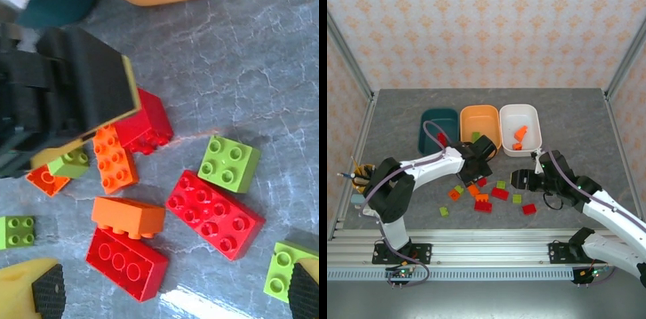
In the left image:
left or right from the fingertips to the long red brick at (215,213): Right.
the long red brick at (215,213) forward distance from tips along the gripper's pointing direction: 12 cm.
